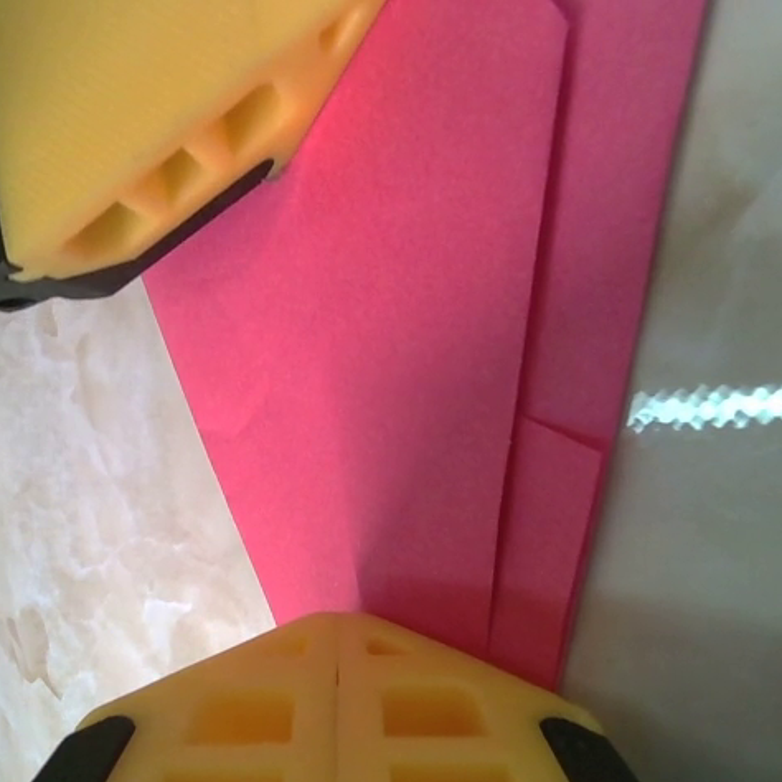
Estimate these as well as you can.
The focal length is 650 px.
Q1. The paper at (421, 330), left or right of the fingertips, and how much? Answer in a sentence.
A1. The lateral move that lines the hand up with the paper at (421, 330) is 1.0 cm right.

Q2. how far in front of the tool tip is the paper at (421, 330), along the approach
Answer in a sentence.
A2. Along the gripper's pointing direction, the paper at (421, 330) lies ahead of the fingertips by 0.7 cm.

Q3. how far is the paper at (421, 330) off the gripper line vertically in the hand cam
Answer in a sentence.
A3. In the eye-in-hand camera, the up/down gap between the gripper's aim and the paper at (421, 330) is 4.6 cm up.

